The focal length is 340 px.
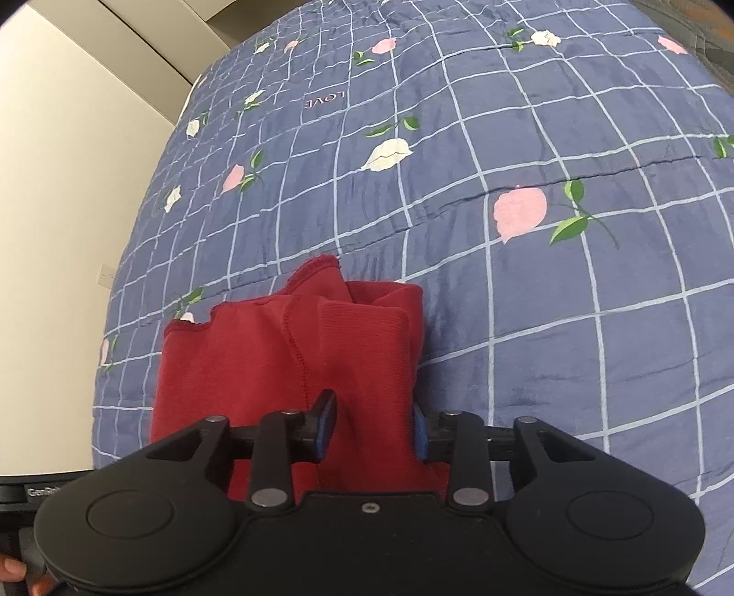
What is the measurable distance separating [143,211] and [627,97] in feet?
2.47

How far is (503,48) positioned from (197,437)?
1.428 feet

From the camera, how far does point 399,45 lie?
0.37m

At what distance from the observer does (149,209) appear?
1.693 feet

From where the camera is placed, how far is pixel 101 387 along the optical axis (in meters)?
0.40

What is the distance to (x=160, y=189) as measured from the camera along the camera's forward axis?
1.721 feet

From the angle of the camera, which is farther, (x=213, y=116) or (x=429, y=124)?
(x=213, y=116)

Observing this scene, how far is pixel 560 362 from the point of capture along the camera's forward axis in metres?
0.17

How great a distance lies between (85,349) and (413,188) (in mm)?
1275

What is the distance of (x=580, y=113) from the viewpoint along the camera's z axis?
0.706 ft

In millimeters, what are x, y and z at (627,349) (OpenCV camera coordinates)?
(147, 19, 156)

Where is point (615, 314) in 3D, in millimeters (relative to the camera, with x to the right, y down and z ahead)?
(143, -1, 165)

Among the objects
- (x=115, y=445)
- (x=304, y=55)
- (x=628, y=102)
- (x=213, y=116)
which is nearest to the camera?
(x=628, y=102)

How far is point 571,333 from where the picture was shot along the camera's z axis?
0.17 m

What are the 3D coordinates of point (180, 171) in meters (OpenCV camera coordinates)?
(-0.342, -0.260, 0.505)

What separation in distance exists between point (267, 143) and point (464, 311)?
352 mm

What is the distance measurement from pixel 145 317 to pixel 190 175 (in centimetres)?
25.1

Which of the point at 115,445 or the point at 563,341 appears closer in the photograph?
the point at 563,341

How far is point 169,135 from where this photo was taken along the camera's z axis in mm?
1393

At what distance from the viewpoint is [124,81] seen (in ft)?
3.47

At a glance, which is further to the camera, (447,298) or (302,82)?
(302,82)

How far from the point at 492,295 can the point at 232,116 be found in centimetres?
55.4

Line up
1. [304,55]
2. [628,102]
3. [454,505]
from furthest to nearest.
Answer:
1. [304,55]
2. [628,102]
3. [454,505]
